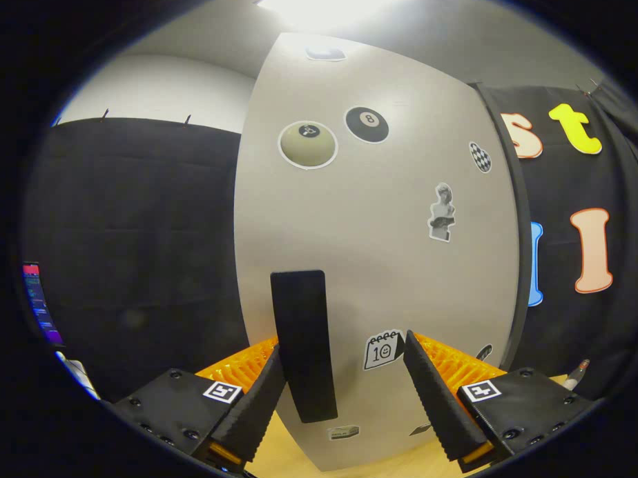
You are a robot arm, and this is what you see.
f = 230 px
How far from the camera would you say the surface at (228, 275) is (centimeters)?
Around 99.7 centimeters.
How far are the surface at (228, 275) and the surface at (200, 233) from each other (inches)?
Estimated: 10.2 inches.
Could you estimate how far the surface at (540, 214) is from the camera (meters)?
0.422 meters, roughly.
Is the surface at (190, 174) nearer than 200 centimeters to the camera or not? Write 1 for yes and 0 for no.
1
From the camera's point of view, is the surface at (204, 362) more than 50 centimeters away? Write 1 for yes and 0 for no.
1
